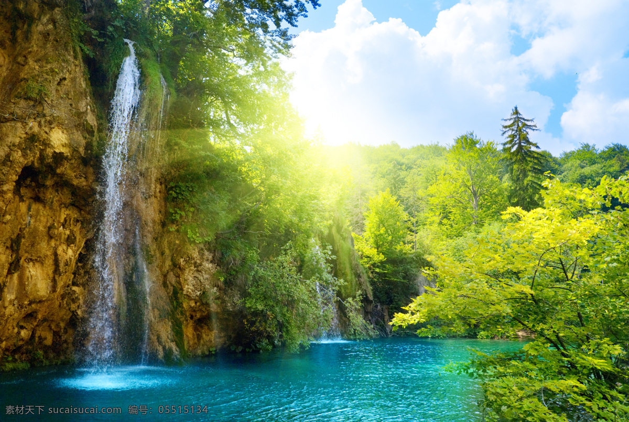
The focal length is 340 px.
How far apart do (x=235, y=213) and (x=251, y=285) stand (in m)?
3.11

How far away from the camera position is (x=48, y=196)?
9453 millimetres

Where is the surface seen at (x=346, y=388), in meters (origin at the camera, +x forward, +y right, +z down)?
(9.22, 0.87, 4.88)

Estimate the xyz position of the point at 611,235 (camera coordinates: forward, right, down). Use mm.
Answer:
(4441, 3938, 319)

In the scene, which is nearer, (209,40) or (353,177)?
(209,40)

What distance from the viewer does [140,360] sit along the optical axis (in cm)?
1062

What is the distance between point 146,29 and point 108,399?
12.2m

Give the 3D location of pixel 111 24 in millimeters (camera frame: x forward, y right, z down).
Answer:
(11648, -7053, -6479)

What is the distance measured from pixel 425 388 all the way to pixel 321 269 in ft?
28.2

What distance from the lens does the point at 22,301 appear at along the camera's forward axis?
28.9 ft

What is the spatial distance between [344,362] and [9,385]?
33.0 feet

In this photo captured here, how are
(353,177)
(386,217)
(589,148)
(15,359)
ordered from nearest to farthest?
(15,359)
(386,217)
(353,177)
(589,148)

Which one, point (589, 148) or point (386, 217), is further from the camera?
point (589, 148)

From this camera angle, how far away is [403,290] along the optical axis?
28.1m

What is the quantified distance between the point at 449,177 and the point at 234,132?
2385cm

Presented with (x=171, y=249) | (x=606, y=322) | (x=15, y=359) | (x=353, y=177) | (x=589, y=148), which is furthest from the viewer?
(x=589, y=148)

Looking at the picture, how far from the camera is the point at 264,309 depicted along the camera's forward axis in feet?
43.5

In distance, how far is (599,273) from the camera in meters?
4.71

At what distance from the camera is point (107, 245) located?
1057 cm

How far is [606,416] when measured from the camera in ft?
11.9

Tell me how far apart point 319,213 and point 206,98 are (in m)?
8.08

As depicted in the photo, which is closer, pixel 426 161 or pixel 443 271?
pixel 443 271

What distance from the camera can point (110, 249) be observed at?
10.6m
